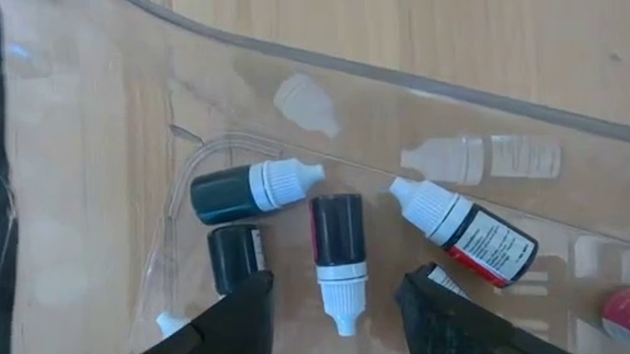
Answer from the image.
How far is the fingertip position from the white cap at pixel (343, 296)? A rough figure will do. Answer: 1 in in a straight line.
